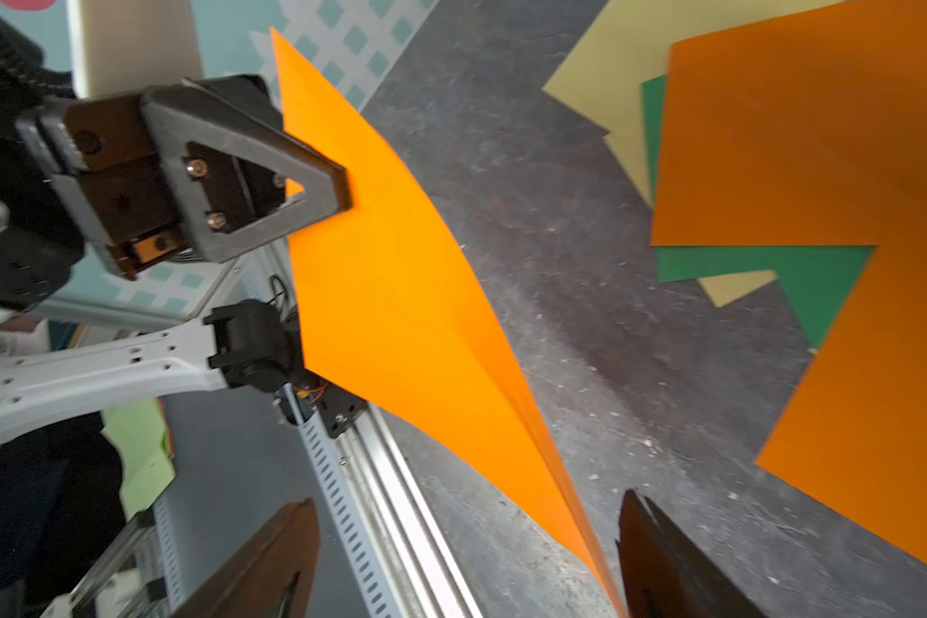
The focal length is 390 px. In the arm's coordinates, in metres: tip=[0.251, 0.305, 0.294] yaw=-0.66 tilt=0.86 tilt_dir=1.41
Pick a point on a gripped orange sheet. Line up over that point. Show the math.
Gripped orange sheet: at (405, 338)
Going straight down, the gripper lands at: (618, 459)
Offset right in the picture ≈ -0.053 m
Offset up in the picture ≈ 0.059 m
Picture right, in the arm's axes = (cos(yaw), sin(yaw)) = (cos(-0.66), sin(-0.66)) = (0.790, -0.613)
Picture up, in the arm's axes = (-sin(yaw), cos(yaw)) = (0.613, 0.790)
Move = offset right × picture right + offset up × picture up = -0.053 × (0.790, -0.613) + 0.059 × (0.613, 0.790) = (-0.006, 0.079) m
Target = tip + move = (0.251, 0.305) + (-0.006, 0.079) = (0.245, 0.384) m
Length of the move = √((-0.006)² + 0.079²) = 0.079 m
Already lined up (within 0.02 m)? 0.079 ≥ 0.02, so no
